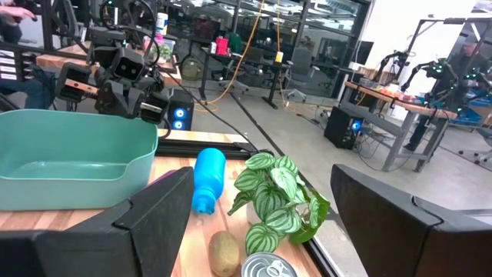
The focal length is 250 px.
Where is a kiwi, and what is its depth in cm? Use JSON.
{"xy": [223, 246], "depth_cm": 38.6}
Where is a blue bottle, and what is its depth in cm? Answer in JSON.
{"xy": [211, 160], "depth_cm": 56.7}
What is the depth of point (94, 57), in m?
0.463
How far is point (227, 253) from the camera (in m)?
0.377
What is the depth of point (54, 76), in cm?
143.8
